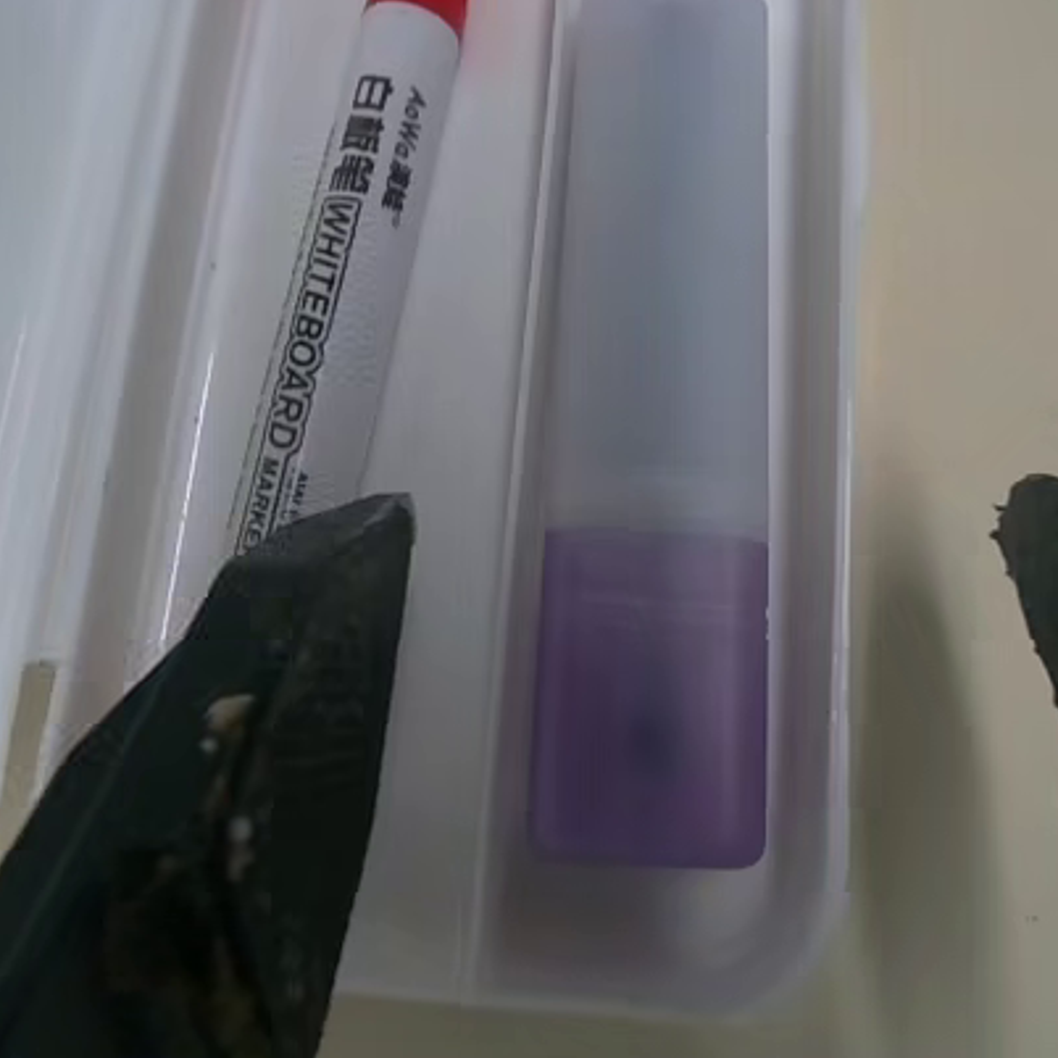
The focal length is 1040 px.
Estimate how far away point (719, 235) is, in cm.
12.9
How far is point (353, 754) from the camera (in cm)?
8.6
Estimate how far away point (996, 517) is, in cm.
12.8
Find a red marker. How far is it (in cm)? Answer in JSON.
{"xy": [348, 230], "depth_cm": 13.0}
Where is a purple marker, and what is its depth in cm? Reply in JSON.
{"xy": [651, 401], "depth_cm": 12.2}
